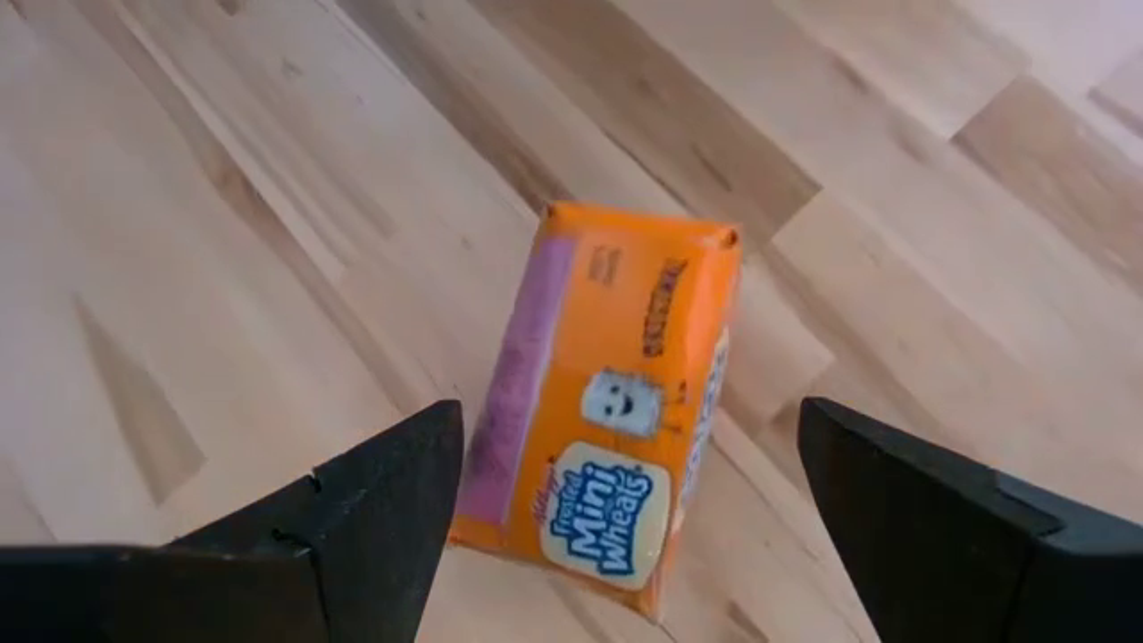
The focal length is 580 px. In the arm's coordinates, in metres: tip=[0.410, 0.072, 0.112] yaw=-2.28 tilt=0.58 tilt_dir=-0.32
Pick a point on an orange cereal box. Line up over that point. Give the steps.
Orange cereal box: at (593, 425)
Going straight down, the gripper lands at: (639, 421)
Offset right in the picture ≈ -0.007 m
Offset up in the picture ≈ -0.002 m
Picture right, in the arm's axes = (cos(yaw), sin(yaw)) = (cos(-2.28), sin(-2.28)) = (-0.651, -0.759)
Picture up, in the arm's axes = (-sin(yaw), cos(yaw)) = (0.759, -0.651)
Move = offset right * picture right + offset up * picture up = -0.007 * (-0.651, -0.759) + (-0.002) * (0.759, -0.651) = (0.003, 0.007) m
Goal = tip + move = (0.410, 0.072) + (0.003, 0.007) = (0.413, 0.079) m
Length of the move = sqrt(0.003^2 + 0.007^2) = 0.008 m
Lined up already (within 0.02 m)? 0.008 < 0.02, so yes
